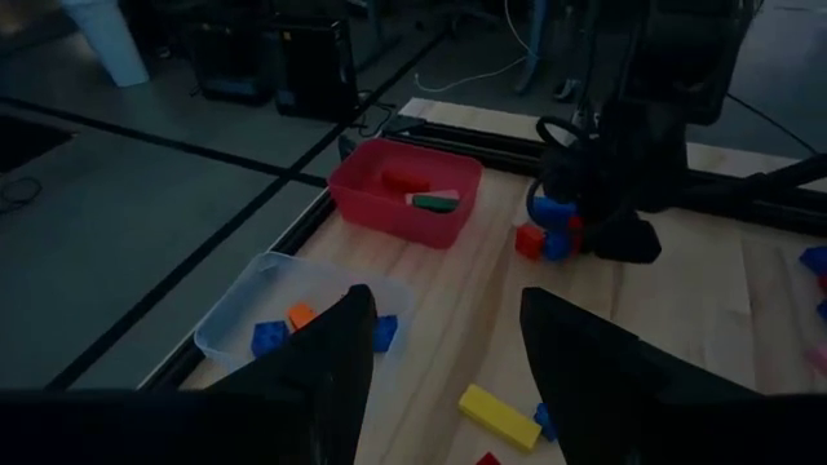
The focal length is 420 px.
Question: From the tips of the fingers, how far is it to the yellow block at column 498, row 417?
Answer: Roughly 11.9 in

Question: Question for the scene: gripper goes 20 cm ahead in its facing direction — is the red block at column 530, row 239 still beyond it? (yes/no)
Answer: Yes

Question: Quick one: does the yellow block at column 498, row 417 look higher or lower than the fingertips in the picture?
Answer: Lower

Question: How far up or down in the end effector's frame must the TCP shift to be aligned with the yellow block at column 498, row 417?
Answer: 8.8 in down

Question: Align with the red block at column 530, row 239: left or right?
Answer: Right

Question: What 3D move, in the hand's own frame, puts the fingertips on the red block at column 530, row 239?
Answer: 5.0 in right, then 4.8 in down, then 15.1 in forward

